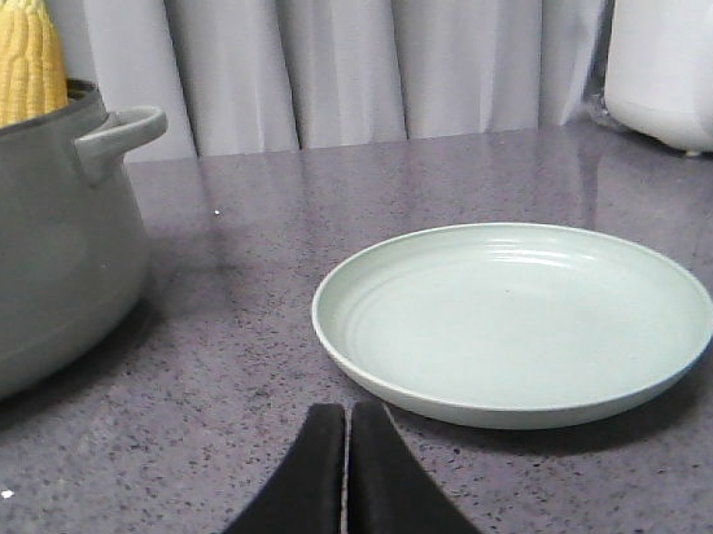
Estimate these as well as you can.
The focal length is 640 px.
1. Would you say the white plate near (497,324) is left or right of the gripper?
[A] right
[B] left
A
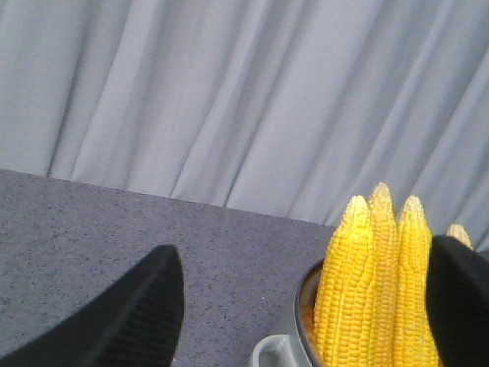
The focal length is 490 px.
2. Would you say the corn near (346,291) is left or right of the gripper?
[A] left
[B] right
B
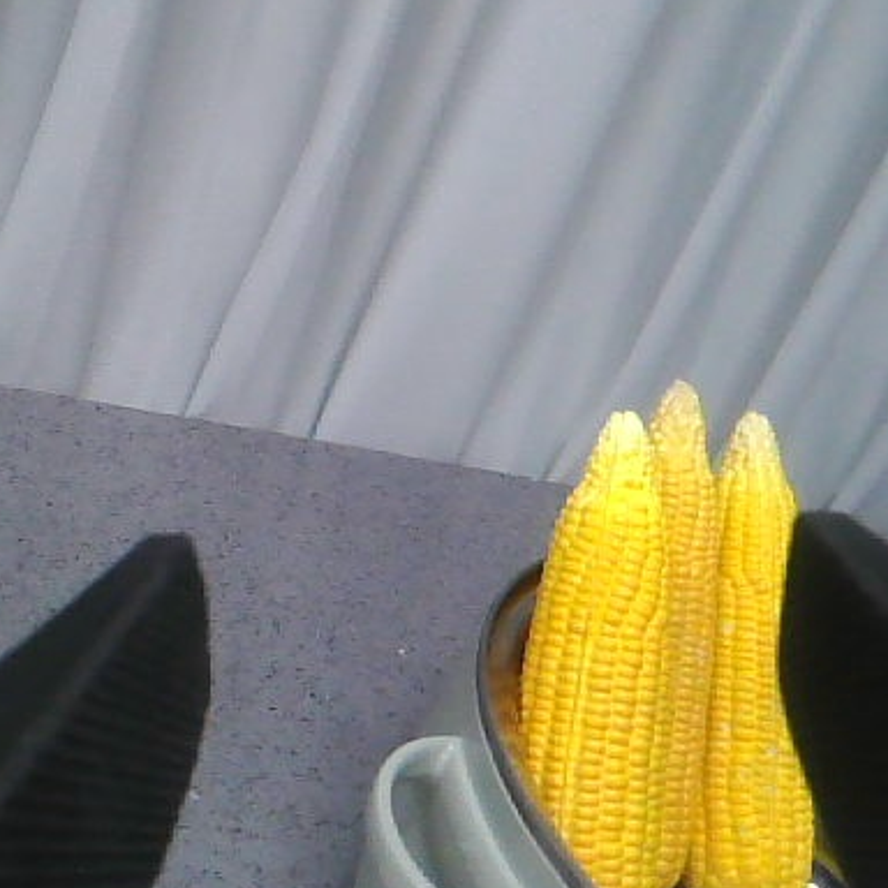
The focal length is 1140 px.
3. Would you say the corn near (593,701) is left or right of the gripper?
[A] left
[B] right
B
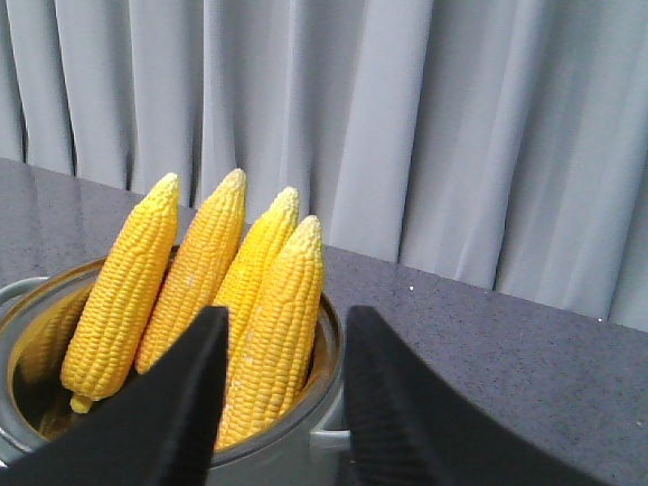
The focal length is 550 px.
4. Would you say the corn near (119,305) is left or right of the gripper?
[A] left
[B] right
A
